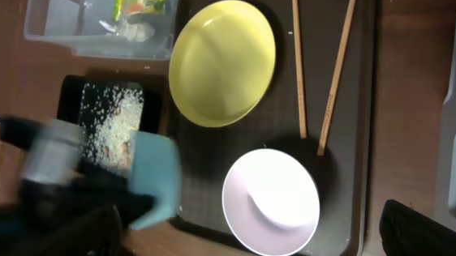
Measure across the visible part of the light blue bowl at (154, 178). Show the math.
Physical span ≈ 9.8 cm
Opposite edges: (154, 134), (154, 224)
Span in the image = 224 − 134 = 90 px
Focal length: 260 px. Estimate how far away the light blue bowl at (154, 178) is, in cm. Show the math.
Distance from the camera = focal length × physical span / span in the image = 260 × 9.8 / 90 = 28.3 cm
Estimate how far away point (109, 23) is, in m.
0.541
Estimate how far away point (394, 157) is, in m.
0.278
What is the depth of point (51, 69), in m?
0.663
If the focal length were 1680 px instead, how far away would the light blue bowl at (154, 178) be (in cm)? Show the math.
Distance from the camera = focal length × physical span / span in the image = 1680 × 9.8 / 90 = 182.9 cm
